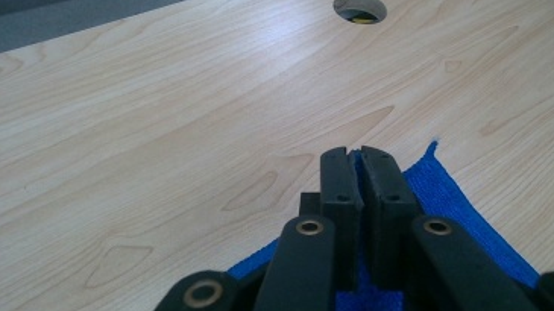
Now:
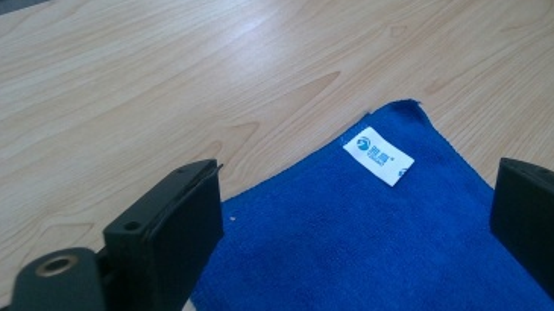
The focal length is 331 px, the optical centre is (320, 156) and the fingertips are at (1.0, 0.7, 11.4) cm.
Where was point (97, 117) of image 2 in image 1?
[159, 138]
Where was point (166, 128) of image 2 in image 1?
[223, 154]
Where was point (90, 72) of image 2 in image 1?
[154, 92]
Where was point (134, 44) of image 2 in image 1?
[195, 66]
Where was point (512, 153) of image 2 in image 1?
out of view
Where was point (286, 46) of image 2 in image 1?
[340, 76]
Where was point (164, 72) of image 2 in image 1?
[223, 96]
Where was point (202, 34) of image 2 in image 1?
[260, 59]
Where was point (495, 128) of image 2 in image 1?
out of view
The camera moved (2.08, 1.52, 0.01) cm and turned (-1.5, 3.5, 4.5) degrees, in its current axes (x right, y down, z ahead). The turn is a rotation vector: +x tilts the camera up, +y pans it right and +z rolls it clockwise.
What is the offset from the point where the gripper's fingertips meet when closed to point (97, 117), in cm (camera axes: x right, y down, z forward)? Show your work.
Same point in image 1: (159, 138)
Lens distortion: small
Corrected for the turn = (159, 138) rotated by (1.5, -3.5, -4.5) degrees = (132, 143)
Disparity in x = 132 - 97 = 35 px
Pixels from centre = 132 - 320 = -188 px
Depth = (focal length * move right - pixels from centre * move ahead) / disparity = (331 * 2.08 - (-188) * 0.01) / 35 = (688.48 - (-1.88)) / 35 = 690.36 / 35 = 19.7 cm
Right of the camera = (x - centre x) * depth / focal length = (97 - 320) * 19.7 / 331 = -13.3 cm
Down from the camera = (y - centre y) * depth / focal length = (117 - 156) * 19.7 / 331 = -2.3 cm
From the fingertips = (right, down, depth) - fingertips = (-13.3, -2.3, 19.7) - (1.0, 0.7, 11.4) = (-14.3, -3.0, 8.3) cm
Would the fingertips close on that exact spot? no
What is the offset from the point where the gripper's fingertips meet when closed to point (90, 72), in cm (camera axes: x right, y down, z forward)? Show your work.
Same point in image 1: (154, 92)
Lens distortion: small
Corrected for the turn = (154, 92) rotated by (1.5, -3.5, -4.5) degrees = (122, 95)
Disparity in x = 122 - 90 = 32 px
Pixels from centre = 122 - 320 = -198 px
Depth = (focal length * move right - pixels from centre * move ahead) / disparity = (331 * 2.08 - (-198) * 0.01) / 32 = (688.48 - (-1.98)) / 32 = 690.46 / 32 = 21.6 cm
Right of the camera ≈ -15.2 cm
Down from the camera ≈ -5.6 cm
From the fingertips = (right, down, depth) - fingertips = (-15.2, -5.6, 21.6) - (1.0, 0.7, 11.4) = (-16.2, -6.3, 10.2) cm
Would the fingertips close on that exact spot? no
